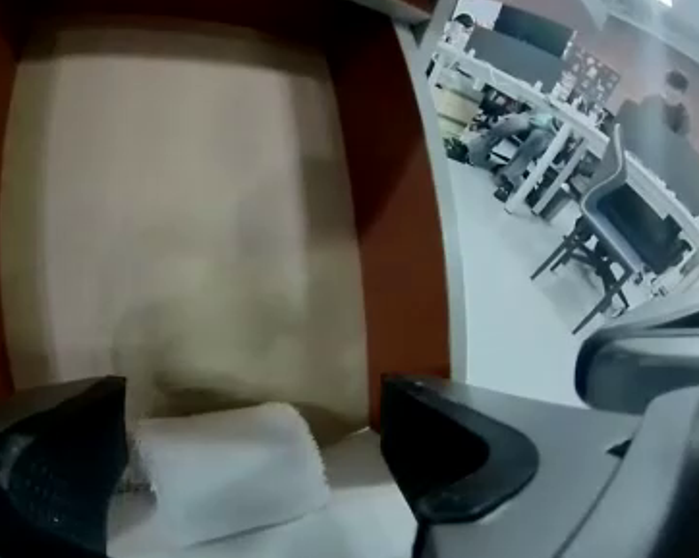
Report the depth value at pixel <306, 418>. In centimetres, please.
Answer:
14.8 centimetres
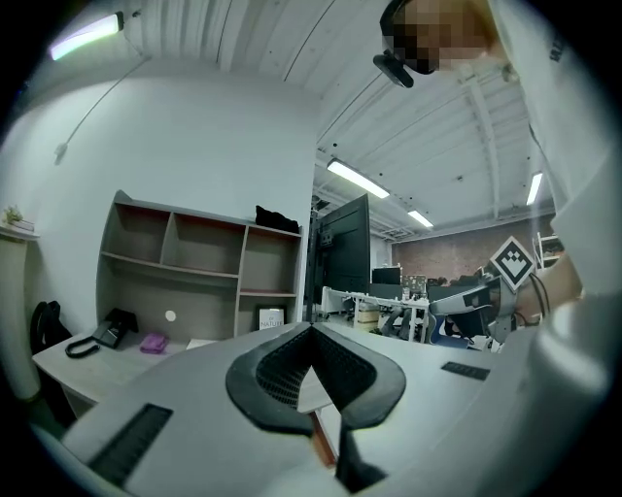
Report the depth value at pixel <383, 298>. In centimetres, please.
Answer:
222.7 centimetres
